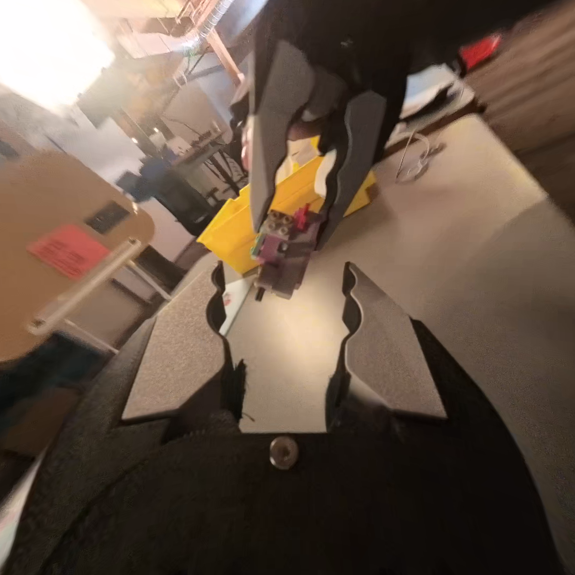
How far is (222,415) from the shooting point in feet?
0.211

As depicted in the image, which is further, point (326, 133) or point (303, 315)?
point (303, 315)

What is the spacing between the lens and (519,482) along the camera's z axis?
50 mm

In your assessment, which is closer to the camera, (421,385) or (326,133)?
(421,385)

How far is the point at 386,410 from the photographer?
0.062 m

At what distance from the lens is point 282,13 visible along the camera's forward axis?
0.417 feet

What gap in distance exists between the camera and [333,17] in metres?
0.131

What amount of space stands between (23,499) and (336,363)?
20.73 inches

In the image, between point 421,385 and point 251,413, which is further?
point 251,413

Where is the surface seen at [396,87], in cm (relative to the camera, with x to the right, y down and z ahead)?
(6.7, -12.4, 15.1)

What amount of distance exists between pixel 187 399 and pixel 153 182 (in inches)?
103.48

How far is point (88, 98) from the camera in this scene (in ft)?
2.316

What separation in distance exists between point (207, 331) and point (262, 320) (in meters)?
0.234

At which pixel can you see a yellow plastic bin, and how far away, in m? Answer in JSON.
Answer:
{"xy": [229, 230], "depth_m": 0.401}

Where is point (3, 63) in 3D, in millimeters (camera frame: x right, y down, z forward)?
(-652, -513, 554)

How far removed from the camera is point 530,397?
0.122 m

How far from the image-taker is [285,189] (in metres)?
0.353

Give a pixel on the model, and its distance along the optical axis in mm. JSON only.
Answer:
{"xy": [284, 248], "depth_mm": 148}

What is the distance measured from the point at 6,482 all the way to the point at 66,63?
2916 millimetres
